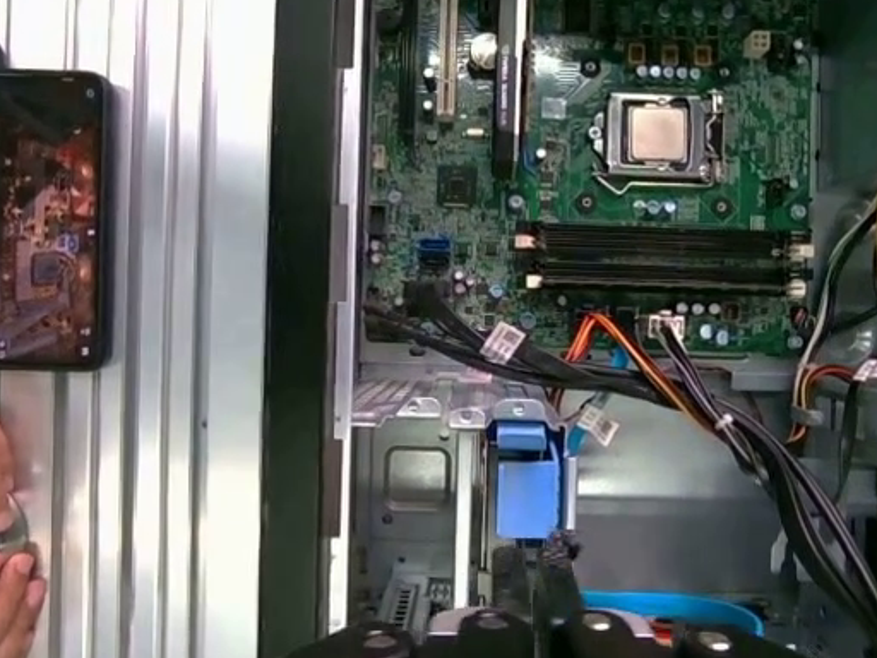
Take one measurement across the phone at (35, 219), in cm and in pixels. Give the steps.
Real span ≈ 16.5 cm
Edges: (35, 71), (35, 369)
Span in the image = 369 − 71 = 298 px
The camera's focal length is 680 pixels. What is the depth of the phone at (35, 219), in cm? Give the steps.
Distance = focal length × real span ÷ span in the image = 680 × 16.5 ÷ 298 = 37.7 cm
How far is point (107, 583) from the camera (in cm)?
38.6
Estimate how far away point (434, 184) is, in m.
0.370
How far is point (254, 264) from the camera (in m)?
0.388
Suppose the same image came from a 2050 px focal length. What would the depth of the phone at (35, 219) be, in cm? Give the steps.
Distance = focal length × real span ÷ span in the image = 2050 × 16.5 ÷ 298 = 113.5 cm
